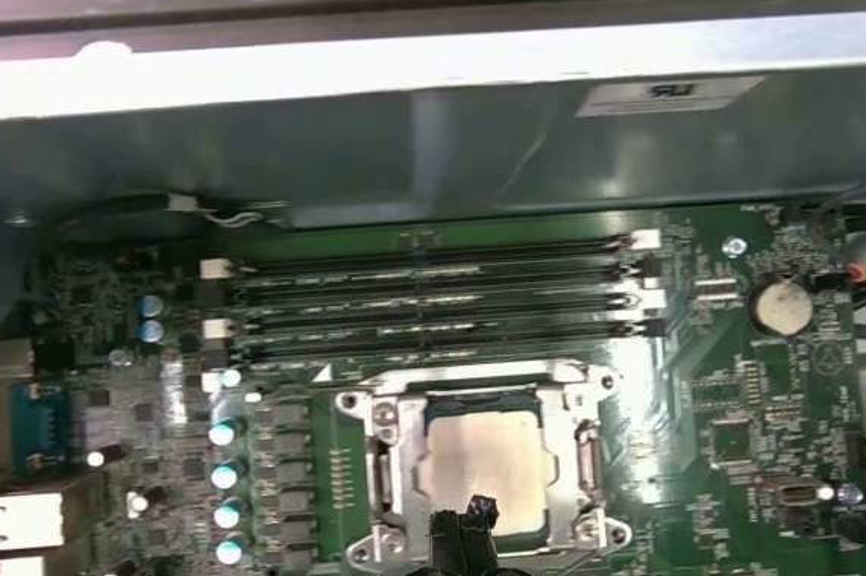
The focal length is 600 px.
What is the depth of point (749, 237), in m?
0.23
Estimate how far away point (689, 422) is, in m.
0.22
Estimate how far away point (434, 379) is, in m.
0.22
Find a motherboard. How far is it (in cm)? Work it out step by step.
Pixel: (247, 410)
Endpoints: (8, 430), (862, 430)
Span in pixels = 862 - 8 = 854 px
Real span ~ 31.0 cm
Depth = focal length * real span / span in pixels = 600 * 31.0 / 854 = 21.8 cm
